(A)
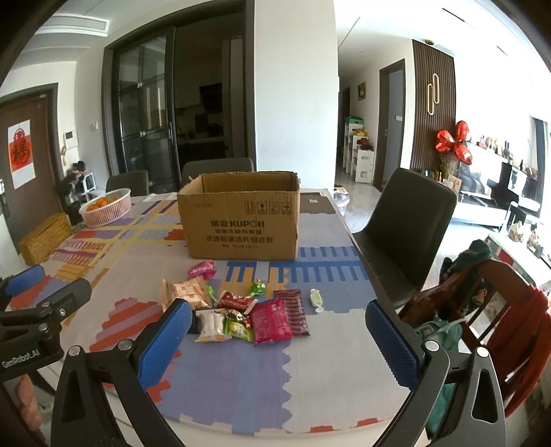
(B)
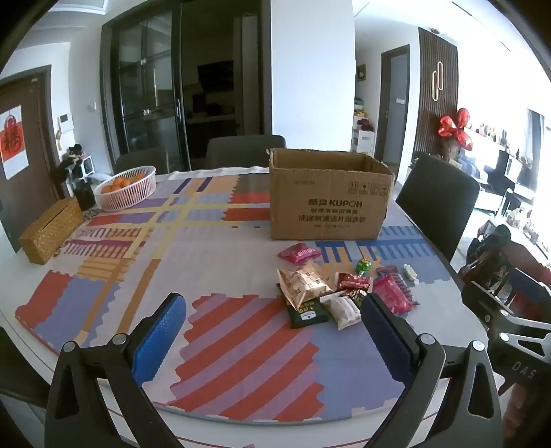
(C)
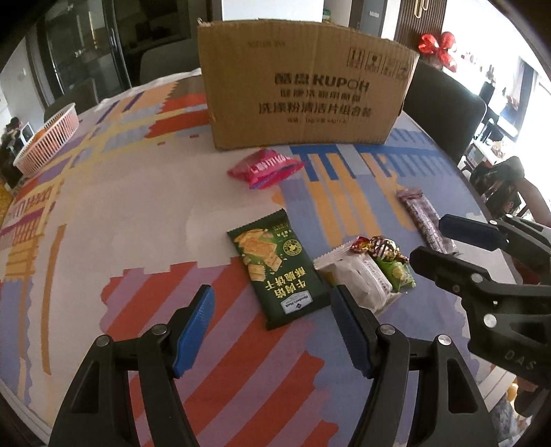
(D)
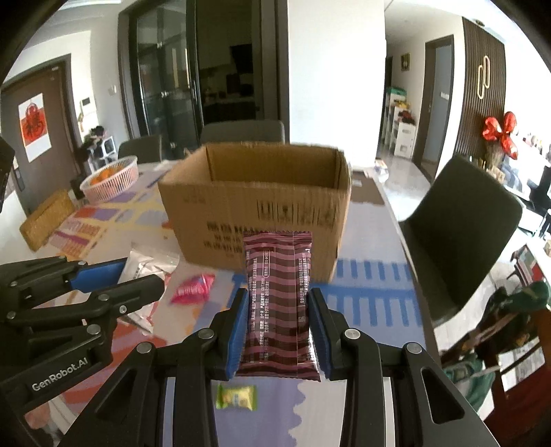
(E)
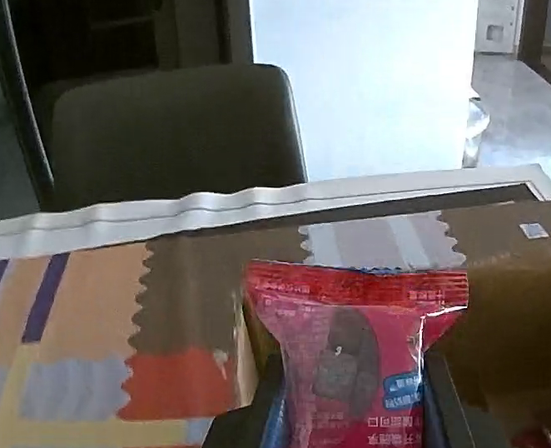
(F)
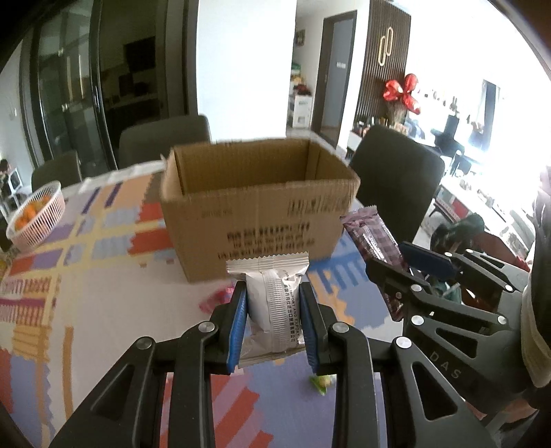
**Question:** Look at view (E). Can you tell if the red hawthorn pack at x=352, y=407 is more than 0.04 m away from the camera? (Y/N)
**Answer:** Y.

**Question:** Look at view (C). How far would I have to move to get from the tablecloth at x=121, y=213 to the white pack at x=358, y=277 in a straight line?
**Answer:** About 0.235 m.

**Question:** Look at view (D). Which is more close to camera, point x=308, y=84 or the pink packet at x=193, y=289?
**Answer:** The pink packet at x=193, y=289.

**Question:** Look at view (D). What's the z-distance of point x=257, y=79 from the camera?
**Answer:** About 1.296 m.

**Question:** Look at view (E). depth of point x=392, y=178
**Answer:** About 0.631 m.

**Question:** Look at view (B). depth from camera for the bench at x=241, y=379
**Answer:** About 0.206 m.

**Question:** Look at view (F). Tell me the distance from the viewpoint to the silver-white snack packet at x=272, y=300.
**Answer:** About 0.106 m.

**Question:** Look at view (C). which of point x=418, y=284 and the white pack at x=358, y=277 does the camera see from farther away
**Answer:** Point x=418, y=284.

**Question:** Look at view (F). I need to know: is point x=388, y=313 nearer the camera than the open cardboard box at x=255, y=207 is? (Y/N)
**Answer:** N.

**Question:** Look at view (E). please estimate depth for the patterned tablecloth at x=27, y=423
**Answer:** About 0.377 m.

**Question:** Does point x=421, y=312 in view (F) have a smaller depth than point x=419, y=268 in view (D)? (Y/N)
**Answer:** Y.

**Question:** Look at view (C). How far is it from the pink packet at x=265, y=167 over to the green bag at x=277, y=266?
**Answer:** About 0.081 m.

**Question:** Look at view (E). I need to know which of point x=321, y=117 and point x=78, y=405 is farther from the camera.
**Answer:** Point x=321, y=117.

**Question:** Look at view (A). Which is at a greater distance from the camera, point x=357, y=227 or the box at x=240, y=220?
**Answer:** Point x=357, y=227.

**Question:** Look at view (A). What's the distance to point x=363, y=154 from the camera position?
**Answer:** About 3.257 m.

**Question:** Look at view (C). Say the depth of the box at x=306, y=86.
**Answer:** About 0.171 m.

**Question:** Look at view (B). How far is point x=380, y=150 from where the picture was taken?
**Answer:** About 3.168 m.

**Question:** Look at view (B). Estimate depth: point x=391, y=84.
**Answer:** About 2.456 m.

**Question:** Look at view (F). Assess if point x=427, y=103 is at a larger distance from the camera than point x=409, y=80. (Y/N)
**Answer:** Y.

